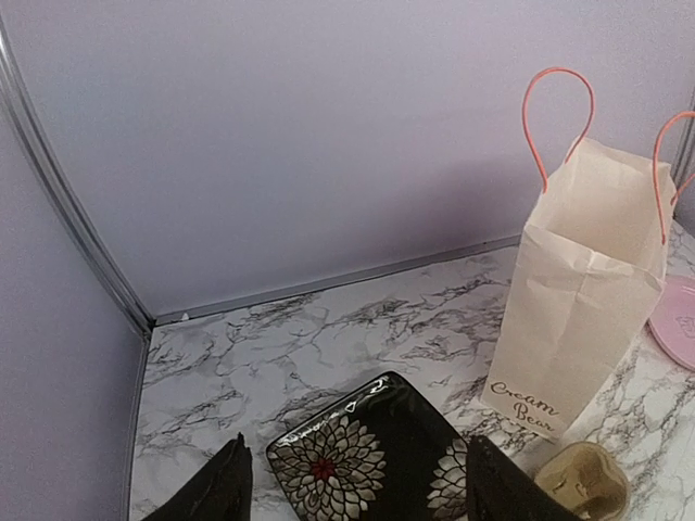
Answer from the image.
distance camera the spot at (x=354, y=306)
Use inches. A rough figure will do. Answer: About 22 in
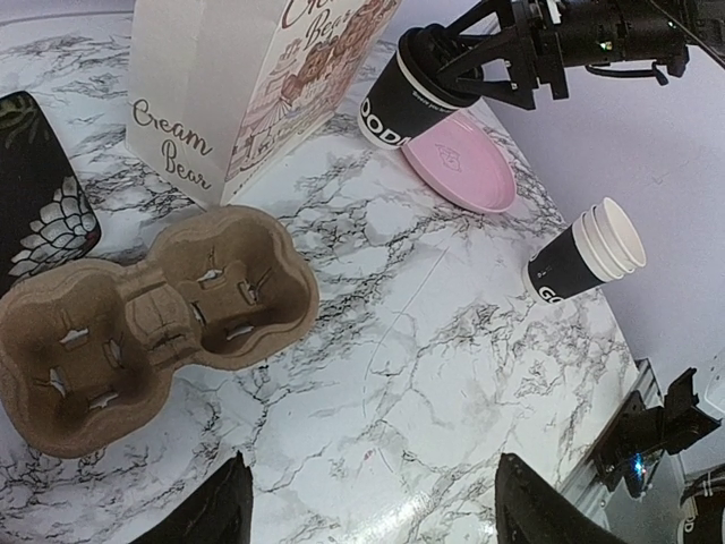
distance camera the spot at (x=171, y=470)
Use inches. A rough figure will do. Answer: About 8 in
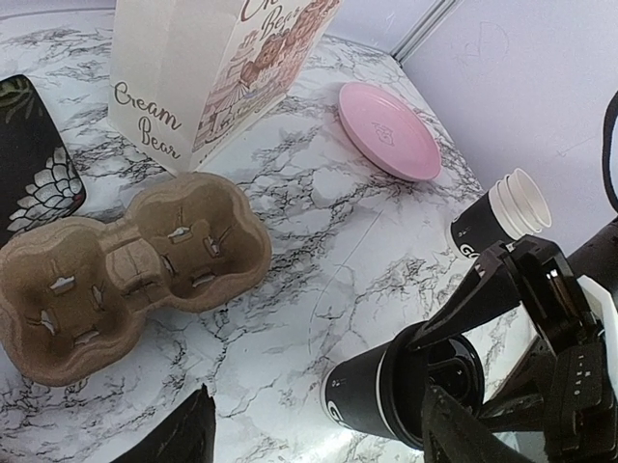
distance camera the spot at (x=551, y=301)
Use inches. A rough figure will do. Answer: About 6 in
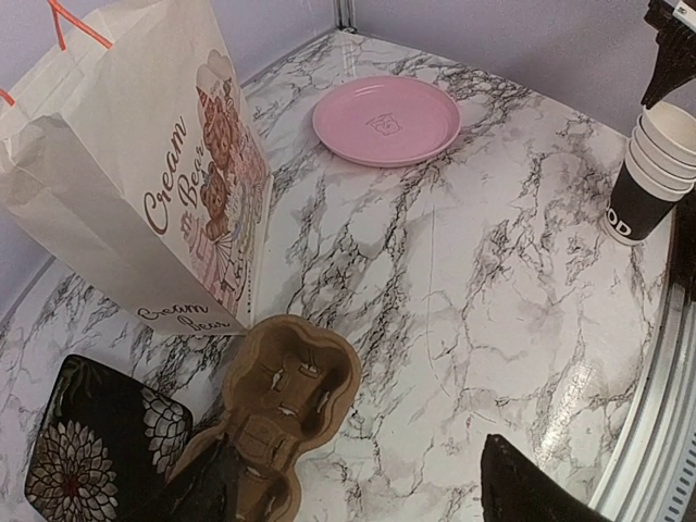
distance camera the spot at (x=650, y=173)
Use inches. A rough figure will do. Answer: About 11 in
